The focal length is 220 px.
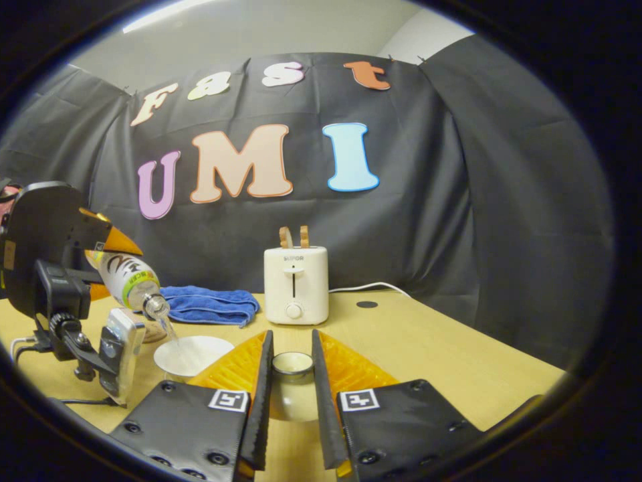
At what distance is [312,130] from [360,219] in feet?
1.547

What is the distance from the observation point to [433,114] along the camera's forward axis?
2.577 feet

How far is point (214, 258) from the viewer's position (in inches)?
30.91

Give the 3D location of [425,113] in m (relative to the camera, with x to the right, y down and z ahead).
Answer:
(0.531, -0.694, 0.777)

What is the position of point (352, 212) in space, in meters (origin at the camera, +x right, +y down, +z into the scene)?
(0.120, -0.120, 0.787)

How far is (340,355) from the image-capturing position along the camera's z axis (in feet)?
0.358

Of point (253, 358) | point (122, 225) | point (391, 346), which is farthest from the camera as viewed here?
point (122, 225)

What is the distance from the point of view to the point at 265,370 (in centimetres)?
8.8

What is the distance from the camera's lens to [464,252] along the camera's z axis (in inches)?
30.62

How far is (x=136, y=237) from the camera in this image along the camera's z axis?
75.6 centimetres

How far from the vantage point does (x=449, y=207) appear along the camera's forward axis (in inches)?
30.43

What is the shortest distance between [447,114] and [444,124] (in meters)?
0.118

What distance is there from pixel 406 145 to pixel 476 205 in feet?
1.399

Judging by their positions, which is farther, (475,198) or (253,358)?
(475,198)

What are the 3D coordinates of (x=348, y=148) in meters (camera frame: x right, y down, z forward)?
(0.119, -0.425, 0.795)

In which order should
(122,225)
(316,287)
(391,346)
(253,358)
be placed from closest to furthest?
(253,358) < (391,346) < (316,287) < (122,225)

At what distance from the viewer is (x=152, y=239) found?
2.506 feet

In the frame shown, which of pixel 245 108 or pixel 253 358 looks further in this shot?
pixel 245 108

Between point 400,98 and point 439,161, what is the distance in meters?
0.426

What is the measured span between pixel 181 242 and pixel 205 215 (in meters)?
0.177

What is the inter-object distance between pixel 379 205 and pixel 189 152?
0.877m

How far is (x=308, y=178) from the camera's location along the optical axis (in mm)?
797
